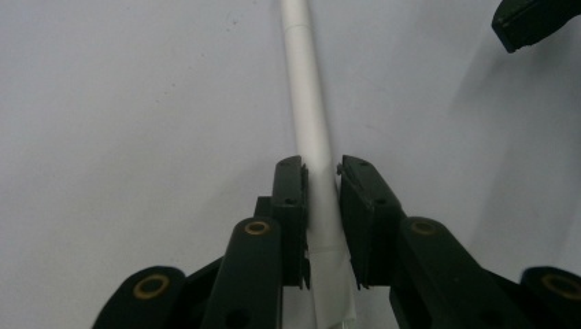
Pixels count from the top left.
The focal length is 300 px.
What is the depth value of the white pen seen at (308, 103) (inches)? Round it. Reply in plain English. 4 inches from the camera.
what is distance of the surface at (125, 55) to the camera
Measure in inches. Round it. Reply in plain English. 5 inches or so.
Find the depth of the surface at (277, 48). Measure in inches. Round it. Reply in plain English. Estimated at 5 inches.
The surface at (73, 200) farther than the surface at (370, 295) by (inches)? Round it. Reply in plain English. Estimated 1 inch.
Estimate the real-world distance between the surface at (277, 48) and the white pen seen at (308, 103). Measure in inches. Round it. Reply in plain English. Roughly 2 inches.
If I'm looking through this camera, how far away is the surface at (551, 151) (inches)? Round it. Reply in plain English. Looks like 5 inches.
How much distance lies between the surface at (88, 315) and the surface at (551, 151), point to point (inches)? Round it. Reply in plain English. Straight line: 7 inches.
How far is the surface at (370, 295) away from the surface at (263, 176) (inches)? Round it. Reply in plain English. About 2 inches apart.
